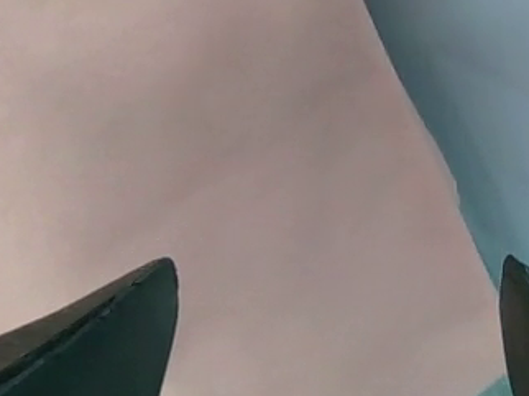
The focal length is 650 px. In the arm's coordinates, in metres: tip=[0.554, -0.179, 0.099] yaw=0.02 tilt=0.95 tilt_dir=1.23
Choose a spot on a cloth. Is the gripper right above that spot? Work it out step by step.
Cloth: pixel (112, 68)
Spot straight below the gripper: (262, 254)
Error right in the image ≈ -0.043 m
Error up in the image ≈ 0.057 m
Image right, in the arm's axes = (cos(yaw), sin(yaw)) = (cos(0.02), sin(0.02)) = (1.000, 0.020)
Image up, in the arm's axes = (-sin(yaw), cos(yaw)) = (-0.020, 1.000)
Move = error right * image right + error up * image up = -0.043 * (1.000, 0.020) + 0.057 * (-0.020, 1.000) = (-0.044, 0.056) m
New position = tip + move = (0.554, -0.179) + (-0.044, 0.056) = (0.510, -0.123) m
Distance to move = sqrt((-0.044)^2 + 0.056^2) = 0.071 m
Lined up (within 0.02 m)? 0.071 >= 0.02, so no
